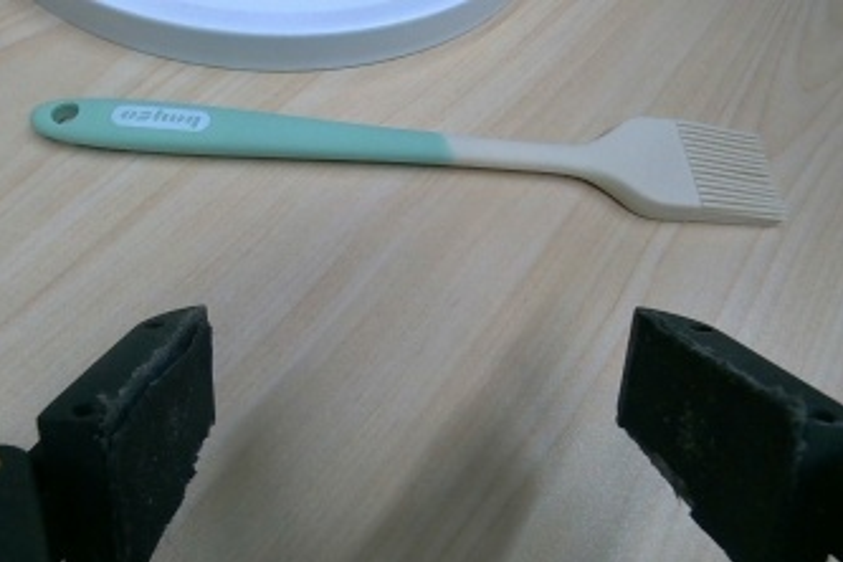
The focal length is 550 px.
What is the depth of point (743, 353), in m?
0.077
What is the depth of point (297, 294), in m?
0.131
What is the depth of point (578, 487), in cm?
11.8
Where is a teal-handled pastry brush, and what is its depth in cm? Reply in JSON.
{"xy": [403, 145], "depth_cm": 14.6}
